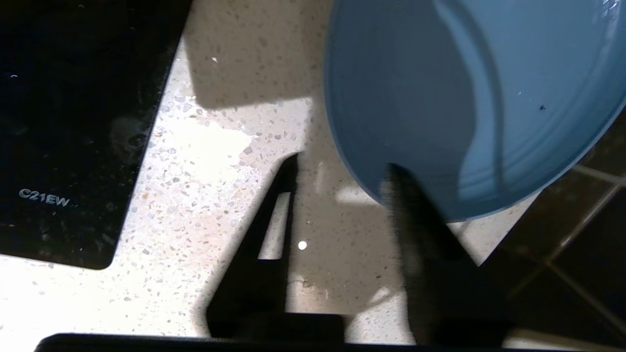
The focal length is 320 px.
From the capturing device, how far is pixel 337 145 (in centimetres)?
17.3

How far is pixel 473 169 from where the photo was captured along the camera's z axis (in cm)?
22.7

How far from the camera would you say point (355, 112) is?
0.185 m

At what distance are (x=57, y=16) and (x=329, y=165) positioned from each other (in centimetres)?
15.5

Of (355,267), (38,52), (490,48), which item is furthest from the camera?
(355,267)

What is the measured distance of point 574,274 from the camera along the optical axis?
1.908 ft

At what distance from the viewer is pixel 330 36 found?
0.147m

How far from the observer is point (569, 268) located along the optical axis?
58.8 centimetres

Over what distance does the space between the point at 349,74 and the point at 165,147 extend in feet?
0.365

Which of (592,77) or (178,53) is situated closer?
(178,53)

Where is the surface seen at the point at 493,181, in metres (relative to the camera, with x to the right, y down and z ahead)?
(0.131, 0.001, 0.227)

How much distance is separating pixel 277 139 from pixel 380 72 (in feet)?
0.239

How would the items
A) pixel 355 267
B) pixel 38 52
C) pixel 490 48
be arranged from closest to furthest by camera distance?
pixel 38 52, pixel 490 48, pixel 355 267

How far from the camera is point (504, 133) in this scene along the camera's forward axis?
0.225 meters

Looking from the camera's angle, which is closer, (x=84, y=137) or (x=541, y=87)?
(x=84, y=137)

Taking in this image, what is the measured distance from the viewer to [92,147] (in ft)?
0.545

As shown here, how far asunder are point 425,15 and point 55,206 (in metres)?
0.233

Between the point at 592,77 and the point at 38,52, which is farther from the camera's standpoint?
the point at 592,77

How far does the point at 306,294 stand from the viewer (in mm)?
259

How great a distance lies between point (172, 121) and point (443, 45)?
163 mm

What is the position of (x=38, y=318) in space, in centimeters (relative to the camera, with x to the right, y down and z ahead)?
(-17.8, 9.0, 20.6)

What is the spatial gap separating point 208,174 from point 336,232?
10.3cm

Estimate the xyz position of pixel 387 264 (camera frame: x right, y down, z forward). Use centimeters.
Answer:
(6.4, 7.1, 26.8)
